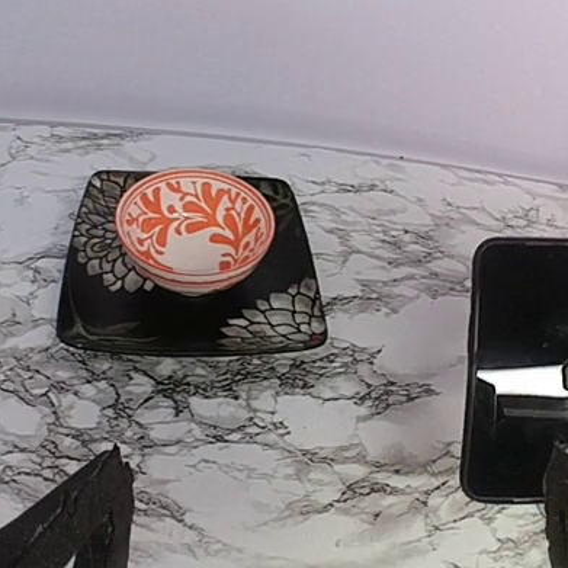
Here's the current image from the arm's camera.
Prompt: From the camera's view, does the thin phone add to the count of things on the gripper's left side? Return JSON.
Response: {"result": "no"}

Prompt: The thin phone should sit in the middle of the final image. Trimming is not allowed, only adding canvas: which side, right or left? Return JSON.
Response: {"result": "right"}

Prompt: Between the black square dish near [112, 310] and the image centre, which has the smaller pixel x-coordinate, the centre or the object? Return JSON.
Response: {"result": "the object"}

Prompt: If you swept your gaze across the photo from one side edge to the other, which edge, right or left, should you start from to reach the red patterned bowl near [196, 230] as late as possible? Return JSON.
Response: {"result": "right"}

